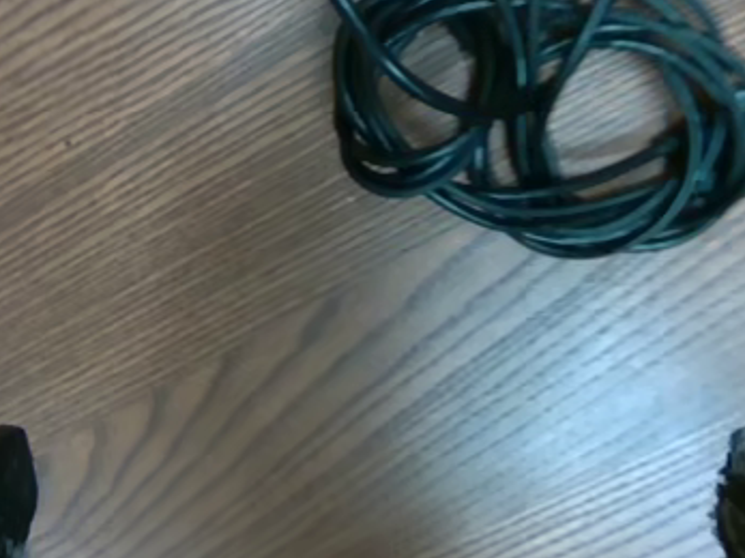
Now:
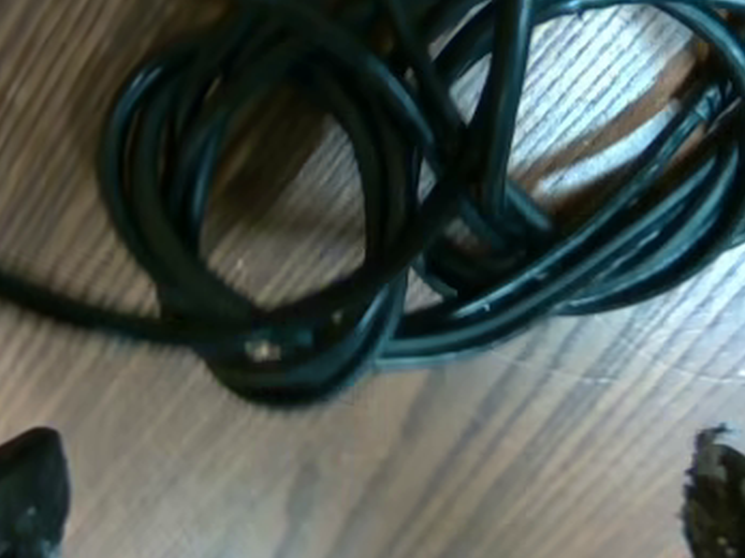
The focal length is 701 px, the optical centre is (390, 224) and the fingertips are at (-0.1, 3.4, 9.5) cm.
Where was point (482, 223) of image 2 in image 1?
[524, 143]
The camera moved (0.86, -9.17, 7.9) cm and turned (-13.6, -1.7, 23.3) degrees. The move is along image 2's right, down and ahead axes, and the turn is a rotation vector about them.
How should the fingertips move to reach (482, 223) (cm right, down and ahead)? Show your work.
Same point in image 1: (524, 143)
Lens distortion: small
Corrected for the turn = (524, 143) rotated by (13.6, 1.7, -23.3) degrees = (474, -86)
Parallax in y = -86 - 223 = -309 px
Pixels from centre = -86 - 224 = -310 px
Depth = (focal length * move down - pixels from centre * move ahead) / parallax = (701 * (-9.17) - (-310) * 7.9) / (-309) = (-6428.17 - (-2449)) / (-309) = -3979.17 / (-309) = 12.9 cm
Right of the camera = (x - centre x) * depth / focal length = (482 - 390) * 12.9 / 701 = 1.7 cm
Down from the camera = (y - centre y) * depth / focal length = (223 - 224) * 12.9 / 701 = 0.0 cm
From the fingertips = (right, down, depth) - fingertips = (1.7, 0.0, 12.9) - (-0.1, 3.4, 9.5) = (1.8, -3.4, 3.4) cm
Would the fingertips close on that exact spot? no
